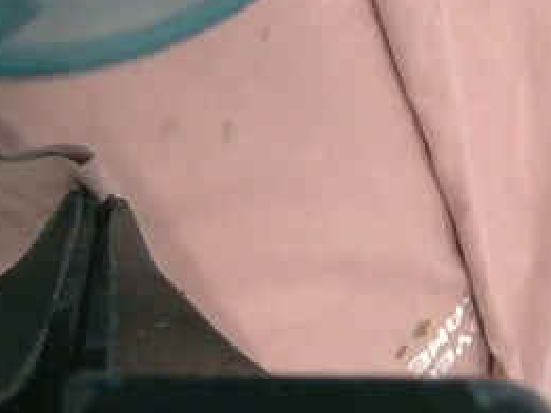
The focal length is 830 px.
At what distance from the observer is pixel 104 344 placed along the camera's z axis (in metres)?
0.083

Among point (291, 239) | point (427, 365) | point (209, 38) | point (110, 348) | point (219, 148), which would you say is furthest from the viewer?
point (427, 365)

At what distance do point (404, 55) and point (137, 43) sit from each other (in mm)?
125

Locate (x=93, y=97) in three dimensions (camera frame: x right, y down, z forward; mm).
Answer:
(-49, -29, 218)

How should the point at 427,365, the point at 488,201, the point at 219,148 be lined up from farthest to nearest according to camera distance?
the point at 427,365 → the point at 488,201 → the point at 219,148

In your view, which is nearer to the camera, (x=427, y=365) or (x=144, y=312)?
(x=144, y=312)

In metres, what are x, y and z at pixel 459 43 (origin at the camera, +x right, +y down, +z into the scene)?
(0.069, -0.062, 0.324)

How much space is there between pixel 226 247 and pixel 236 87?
5.8cm

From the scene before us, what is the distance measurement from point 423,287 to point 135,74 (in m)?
0.204

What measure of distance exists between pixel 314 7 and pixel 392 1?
0.033 metres

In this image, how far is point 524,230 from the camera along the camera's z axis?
0.425m

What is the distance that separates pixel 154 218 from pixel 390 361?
17.9 cm

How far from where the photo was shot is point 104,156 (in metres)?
0.230

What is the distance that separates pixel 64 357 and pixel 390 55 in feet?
0.790

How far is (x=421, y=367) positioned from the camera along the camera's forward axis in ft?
1.380

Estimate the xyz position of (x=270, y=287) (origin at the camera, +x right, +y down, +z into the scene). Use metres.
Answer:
(-0.003, 0.029, 0.308)

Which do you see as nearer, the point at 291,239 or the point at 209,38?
the point at 209,38

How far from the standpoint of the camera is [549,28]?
36.1 cm

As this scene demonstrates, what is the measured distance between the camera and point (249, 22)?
247 millimetres

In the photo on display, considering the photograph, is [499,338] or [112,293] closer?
[112,293]

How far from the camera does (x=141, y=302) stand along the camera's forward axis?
94mm

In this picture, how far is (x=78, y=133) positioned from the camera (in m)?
0.220

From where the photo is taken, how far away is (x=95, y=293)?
0.321ft
